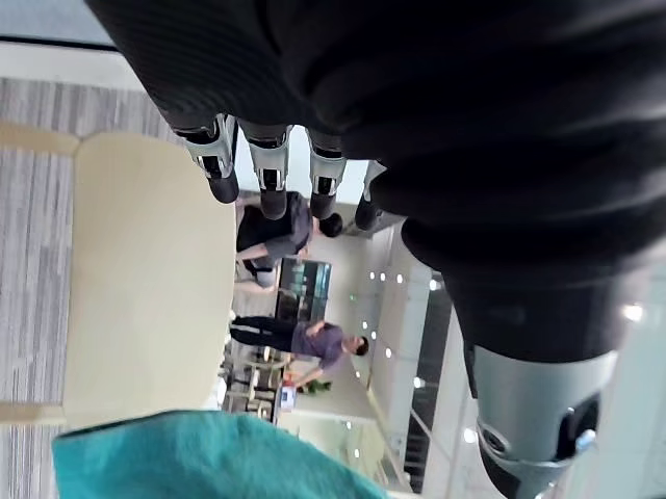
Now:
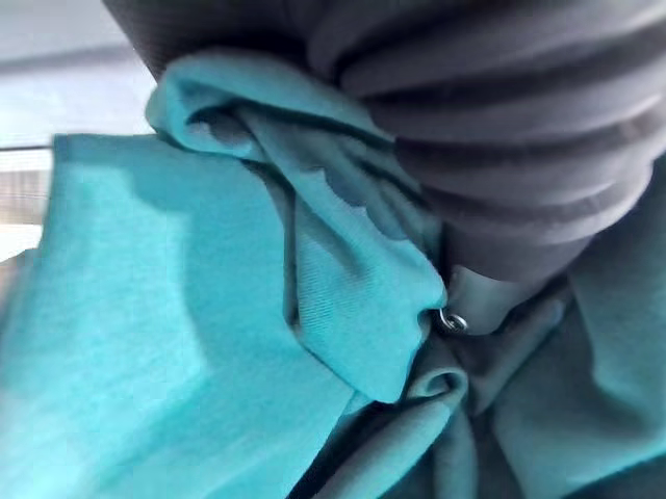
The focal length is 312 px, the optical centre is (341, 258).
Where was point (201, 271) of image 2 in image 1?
out of view
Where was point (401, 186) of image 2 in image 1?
moved
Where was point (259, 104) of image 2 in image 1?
out of view
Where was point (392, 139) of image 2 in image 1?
moved
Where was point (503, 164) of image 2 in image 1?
moved
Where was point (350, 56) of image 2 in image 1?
on the gripper
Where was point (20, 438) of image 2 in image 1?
out of view
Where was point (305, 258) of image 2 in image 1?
out of view
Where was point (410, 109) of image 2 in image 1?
on the gripper
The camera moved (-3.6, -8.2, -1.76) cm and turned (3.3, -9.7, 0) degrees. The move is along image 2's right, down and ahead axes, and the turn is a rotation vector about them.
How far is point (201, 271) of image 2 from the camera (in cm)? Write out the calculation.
In image 1: out of view, so can't triangulate
Depth by eye: about 7.4 cm
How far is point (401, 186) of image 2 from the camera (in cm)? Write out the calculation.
In image 1: it moved, so can't triangulate
Depth by eye: about 8.0 cm
